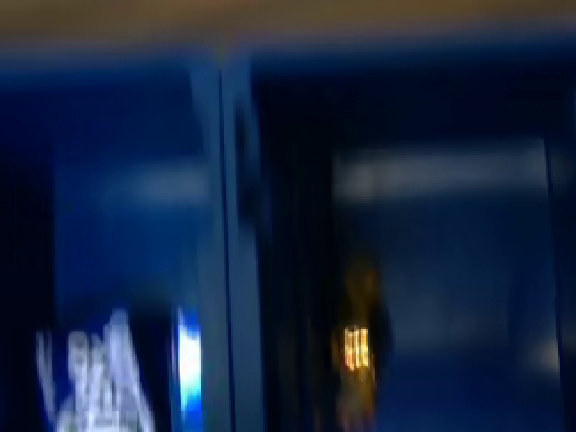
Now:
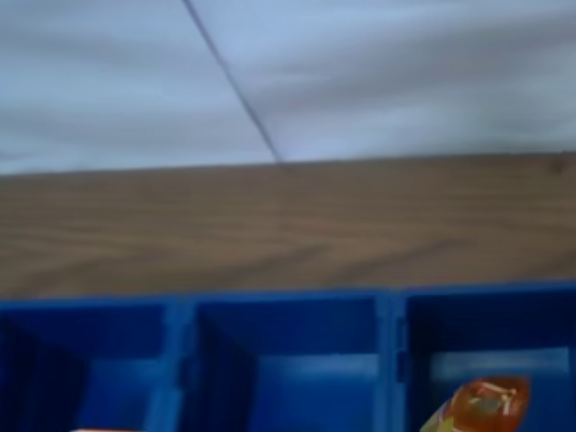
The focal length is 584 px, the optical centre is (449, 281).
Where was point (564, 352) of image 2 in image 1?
[539, 150]
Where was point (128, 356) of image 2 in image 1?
out of view
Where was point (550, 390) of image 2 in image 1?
[517, 212]
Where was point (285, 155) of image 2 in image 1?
out of view
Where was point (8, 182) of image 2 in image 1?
out of view
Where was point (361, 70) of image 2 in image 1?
out of view
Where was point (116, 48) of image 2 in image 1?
out of view
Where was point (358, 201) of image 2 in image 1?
out of view
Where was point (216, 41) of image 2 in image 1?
out of view
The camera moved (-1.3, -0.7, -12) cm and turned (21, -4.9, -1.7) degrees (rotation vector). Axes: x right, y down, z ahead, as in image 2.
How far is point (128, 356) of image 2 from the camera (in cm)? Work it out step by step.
Match in image 1: out of view, so can't triangulate
Depth ≈ 33.4 cm
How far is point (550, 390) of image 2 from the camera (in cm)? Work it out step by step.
Match in image 1: (517, 212)
Lens distortion: small
With the camera's turn undone = (517, 212) rotated by (-21, 4.9, 1.7) degrees = (570, 433)
Disparity in y = 433 − 390 = 43 px
Pixels from centre = 433 − 281 = 152 px
Depth = (focal length × move down − pixels from centre × move ahead) / disparity = (584 × (-0.7) − 152 × (-12)) / 43 = (-408.8 − (-1824)) / 43 = 1415.2 / 43 = 32.9 cm
